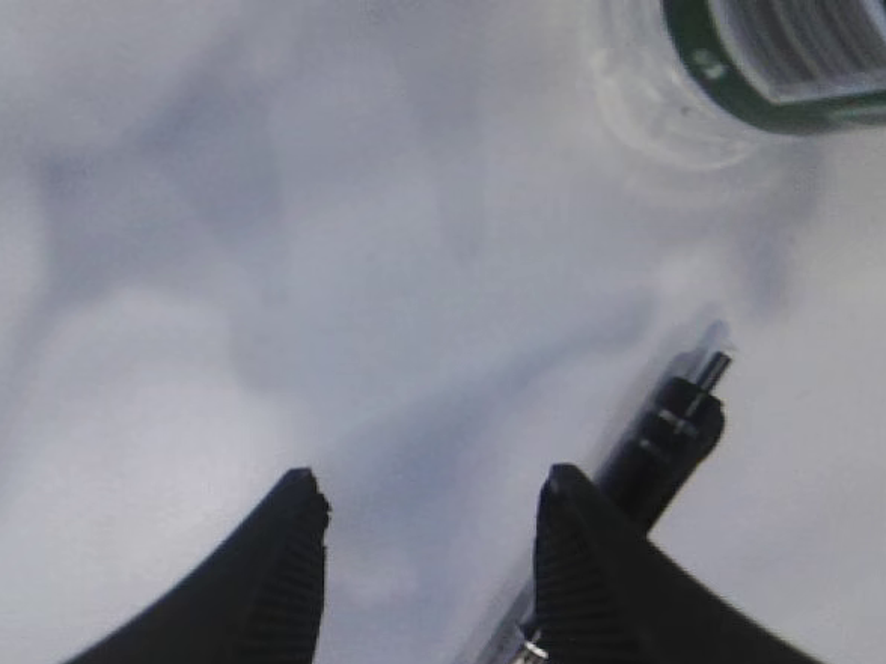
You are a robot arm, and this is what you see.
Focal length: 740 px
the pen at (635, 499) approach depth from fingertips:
0.034 metres
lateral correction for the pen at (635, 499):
right
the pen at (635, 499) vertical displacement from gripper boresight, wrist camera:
0.029 metres down
